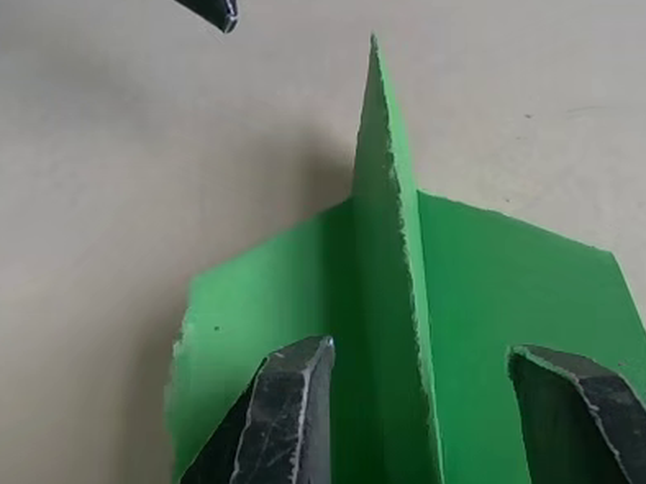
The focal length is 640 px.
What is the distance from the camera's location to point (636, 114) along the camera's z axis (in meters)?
0.190

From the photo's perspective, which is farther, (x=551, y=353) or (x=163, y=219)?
(x=163, y=219)

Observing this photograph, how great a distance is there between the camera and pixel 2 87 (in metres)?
0.232

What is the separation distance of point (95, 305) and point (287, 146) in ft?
0.239

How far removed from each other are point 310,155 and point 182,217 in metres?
0.042

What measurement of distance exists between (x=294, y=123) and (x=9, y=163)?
0.087 metres

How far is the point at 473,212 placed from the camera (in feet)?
0.528

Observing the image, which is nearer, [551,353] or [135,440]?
[551,353]

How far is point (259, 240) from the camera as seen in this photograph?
6.79 inches

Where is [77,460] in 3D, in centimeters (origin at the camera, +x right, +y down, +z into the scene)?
(-5.1, 4.5, 13.5)

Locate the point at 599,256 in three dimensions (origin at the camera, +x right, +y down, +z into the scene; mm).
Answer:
(67, 3, 150)

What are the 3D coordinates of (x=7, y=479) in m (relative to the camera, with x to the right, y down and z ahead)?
(-0.065, 0.049, 0.134)

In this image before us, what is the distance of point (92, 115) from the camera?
0.714 feet

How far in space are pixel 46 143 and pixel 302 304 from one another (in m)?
0.115

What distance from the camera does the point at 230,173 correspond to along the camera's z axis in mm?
193

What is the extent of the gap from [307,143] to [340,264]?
60mm

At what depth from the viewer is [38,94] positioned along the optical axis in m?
0.228

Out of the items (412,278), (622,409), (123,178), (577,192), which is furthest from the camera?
(123,178)

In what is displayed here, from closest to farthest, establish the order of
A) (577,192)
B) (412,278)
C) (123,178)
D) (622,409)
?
(622,409) → (412,278) → (577,192) → (123,178)

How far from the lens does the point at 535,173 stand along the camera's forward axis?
175 mm

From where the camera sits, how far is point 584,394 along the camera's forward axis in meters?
0.072

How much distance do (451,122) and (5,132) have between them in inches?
5.57

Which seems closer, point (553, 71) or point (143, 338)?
point (143, 338)
